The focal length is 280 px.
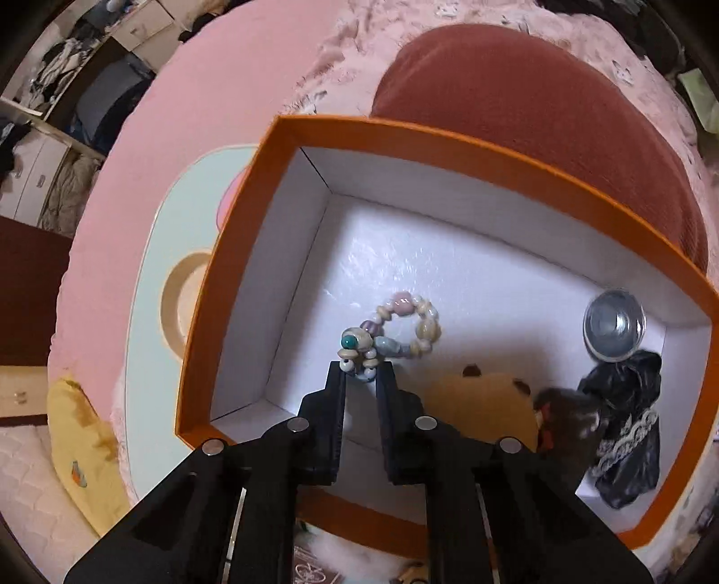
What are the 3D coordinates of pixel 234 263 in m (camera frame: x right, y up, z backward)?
(-0.044, 0.013, -0.091)

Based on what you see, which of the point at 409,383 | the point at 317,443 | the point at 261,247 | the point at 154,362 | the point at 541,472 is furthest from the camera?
the point at 154,362

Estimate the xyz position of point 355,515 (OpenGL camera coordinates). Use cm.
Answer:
(-0.1, -7.2, -7.3)

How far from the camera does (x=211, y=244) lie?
158 millimetres

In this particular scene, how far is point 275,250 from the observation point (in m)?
0.112

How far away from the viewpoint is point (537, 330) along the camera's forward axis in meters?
0.114

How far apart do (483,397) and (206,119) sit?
58.0 cm

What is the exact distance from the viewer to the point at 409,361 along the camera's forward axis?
126 mm

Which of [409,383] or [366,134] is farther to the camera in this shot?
[409,383]

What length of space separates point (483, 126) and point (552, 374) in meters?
0.133

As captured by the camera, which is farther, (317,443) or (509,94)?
(509,94)

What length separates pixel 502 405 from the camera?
94 mm

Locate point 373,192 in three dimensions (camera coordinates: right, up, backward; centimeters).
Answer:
(0.7, 5.1, -12.4)

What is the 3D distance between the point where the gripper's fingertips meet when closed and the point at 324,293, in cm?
4.5

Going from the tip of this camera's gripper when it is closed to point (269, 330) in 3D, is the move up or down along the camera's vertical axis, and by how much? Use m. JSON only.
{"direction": "up", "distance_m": 0.022}

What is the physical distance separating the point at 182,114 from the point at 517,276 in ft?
2.184

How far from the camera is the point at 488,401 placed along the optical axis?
3.80 inches

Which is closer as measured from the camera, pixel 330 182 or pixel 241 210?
pixel 241 210

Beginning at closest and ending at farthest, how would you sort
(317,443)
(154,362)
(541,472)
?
(541,472), (317,443), (154,362)

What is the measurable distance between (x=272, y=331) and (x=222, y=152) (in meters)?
0.141

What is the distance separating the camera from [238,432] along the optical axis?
0.101m

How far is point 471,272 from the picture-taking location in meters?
0.123

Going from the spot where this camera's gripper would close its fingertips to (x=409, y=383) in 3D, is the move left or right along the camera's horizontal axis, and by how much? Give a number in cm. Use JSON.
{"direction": "right", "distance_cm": 2.3}

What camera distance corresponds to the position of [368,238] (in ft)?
0.441

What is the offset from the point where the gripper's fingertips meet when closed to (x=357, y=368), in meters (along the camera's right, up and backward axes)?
(-0.001, 0.006, 0.004)

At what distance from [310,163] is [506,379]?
4.93 inches

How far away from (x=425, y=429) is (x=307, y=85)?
0.371 m
